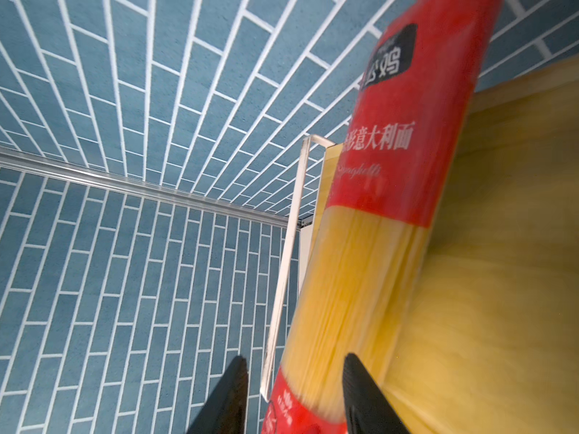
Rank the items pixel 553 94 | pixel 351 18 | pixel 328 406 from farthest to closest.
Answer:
pixel 351 18 > pixel 328 406 > pixel 553 94

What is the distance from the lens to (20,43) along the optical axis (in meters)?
0.316

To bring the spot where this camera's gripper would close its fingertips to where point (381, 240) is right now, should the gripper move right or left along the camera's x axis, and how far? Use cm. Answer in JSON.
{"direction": "right", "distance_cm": 4.5}

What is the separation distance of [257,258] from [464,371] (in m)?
0.749

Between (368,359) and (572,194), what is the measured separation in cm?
10.0

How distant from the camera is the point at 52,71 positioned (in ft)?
1.160

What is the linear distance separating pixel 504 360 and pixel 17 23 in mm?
515

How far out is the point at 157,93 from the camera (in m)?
0.380

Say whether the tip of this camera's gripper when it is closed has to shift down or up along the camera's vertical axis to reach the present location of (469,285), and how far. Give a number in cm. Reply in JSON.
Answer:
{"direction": "up", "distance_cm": 2.6}

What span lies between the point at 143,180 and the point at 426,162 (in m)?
0.726

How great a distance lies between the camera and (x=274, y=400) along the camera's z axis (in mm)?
155

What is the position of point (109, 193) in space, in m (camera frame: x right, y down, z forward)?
(-0.474, -0.057, 0.650)

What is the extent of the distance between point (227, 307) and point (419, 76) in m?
0.740

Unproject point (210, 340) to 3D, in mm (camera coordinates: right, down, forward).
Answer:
(-225, 332, 690)

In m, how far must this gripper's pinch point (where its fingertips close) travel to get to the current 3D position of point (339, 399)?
0.047

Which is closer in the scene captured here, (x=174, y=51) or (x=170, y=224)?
(x=174, y=51)

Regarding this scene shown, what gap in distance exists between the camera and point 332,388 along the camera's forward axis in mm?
120

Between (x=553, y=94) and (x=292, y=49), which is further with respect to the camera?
(x=292, y=49)

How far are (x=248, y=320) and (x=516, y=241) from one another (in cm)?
75.9

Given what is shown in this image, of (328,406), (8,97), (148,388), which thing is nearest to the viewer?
(328,406)

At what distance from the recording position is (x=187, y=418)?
61.7 cm

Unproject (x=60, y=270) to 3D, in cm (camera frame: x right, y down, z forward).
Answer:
(-52.7, 11.6, 56.1)

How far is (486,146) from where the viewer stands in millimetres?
113

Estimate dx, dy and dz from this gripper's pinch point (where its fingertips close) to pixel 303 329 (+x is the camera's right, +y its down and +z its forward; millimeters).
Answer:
(9, 8, 50)

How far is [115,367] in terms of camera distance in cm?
56.8

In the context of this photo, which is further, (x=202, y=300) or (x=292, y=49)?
(x=202, y=300)

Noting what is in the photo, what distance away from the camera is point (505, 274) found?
97 millimetres
